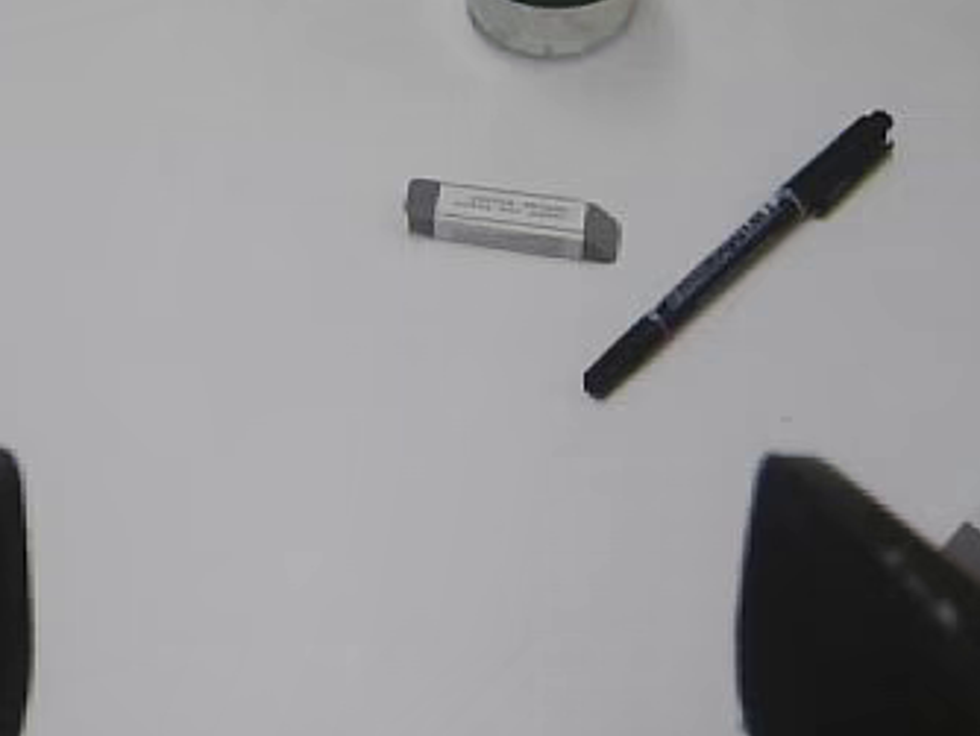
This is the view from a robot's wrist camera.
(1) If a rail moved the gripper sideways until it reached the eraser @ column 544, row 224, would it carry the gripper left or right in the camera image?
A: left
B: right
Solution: B
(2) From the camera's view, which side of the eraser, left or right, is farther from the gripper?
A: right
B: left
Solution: A
